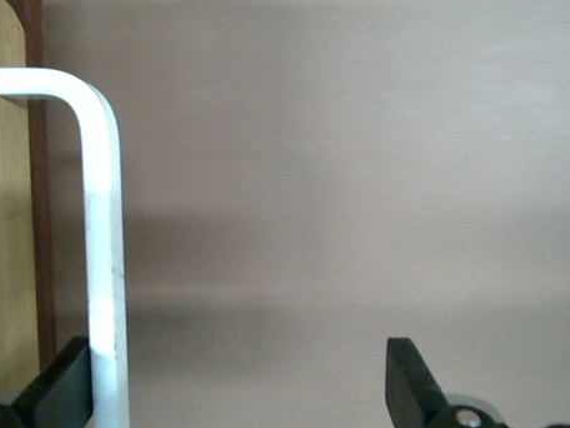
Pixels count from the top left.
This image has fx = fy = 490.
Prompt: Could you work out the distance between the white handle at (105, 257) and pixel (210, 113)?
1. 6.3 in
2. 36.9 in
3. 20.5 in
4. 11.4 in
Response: 1

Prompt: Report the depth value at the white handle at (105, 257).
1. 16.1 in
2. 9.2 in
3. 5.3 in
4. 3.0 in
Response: 3

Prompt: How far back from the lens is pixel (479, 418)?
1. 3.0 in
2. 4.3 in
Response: 2

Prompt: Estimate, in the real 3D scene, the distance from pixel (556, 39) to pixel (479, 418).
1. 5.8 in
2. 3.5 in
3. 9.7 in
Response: 3

